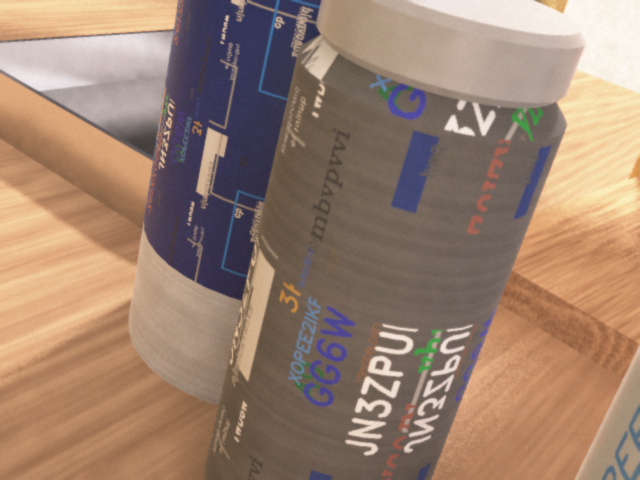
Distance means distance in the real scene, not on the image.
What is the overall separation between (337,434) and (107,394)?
99mm

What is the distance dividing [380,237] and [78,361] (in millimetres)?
143

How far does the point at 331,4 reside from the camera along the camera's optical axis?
17.2cm

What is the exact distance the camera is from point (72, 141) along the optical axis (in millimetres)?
377

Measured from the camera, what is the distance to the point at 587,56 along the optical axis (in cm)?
497.5

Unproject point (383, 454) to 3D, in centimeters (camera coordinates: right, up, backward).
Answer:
(1.5, -5.0, -19.9)

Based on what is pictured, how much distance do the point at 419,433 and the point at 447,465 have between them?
7.9 centimetres

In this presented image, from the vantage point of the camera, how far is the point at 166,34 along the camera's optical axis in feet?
1.719

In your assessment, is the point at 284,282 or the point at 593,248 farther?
the point at 593,248

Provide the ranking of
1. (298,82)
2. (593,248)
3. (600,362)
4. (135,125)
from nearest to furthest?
1. (298,82)
2. (600,362)
3. (593,248)
4. (135,125)

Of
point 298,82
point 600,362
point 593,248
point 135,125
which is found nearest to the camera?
point 298,82

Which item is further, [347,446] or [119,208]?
[119,208]

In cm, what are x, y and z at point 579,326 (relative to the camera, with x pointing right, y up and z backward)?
(10.8, -3.6, -35.5)

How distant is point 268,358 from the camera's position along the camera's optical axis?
0.648 feet

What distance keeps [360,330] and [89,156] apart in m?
0.226

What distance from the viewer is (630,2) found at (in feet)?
15.304

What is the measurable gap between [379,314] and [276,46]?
0.267 feet

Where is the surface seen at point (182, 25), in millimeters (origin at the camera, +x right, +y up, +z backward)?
(-39, 61, -243)

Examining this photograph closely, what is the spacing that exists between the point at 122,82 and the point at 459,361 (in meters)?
0.369

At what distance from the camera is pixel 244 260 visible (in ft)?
0.819

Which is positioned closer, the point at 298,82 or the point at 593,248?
the point at 298,82

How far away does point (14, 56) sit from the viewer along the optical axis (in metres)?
0.444

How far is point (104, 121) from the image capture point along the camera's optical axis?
0.450 meters
